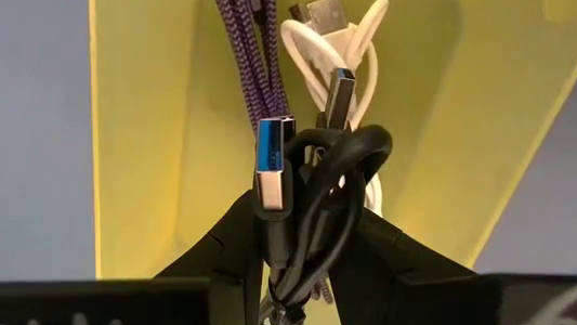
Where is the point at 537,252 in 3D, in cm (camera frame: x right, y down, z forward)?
(12.0, 4.4, 17.8)

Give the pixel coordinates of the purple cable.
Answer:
[251,36]

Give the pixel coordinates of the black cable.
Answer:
[325,177]

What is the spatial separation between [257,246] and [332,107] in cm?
4.9

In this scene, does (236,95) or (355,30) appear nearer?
(355,30)

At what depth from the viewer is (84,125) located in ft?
0.607

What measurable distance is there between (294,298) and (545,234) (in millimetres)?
145

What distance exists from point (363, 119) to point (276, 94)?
0.043m

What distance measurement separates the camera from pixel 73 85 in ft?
0.577

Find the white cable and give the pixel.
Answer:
(349,48)

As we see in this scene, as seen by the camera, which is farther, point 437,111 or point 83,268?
point 83,268

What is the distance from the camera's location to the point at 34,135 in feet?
0.630

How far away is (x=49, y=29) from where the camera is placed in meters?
0.165

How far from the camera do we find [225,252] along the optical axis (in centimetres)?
6.5

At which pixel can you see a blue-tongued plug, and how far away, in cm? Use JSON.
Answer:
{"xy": [273, 167], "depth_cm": 7.6}

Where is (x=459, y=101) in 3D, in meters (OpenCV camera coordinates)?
(0.072, -0.026, 0.152)

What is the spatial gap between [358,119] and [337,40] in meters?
0.039

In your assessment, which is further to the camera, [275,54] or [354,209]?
[275,54]

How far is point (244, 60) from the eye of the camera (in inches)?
5.58

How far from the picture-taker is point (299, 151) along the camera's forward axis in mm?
88

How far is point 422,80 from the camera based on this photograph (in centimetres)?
15.5
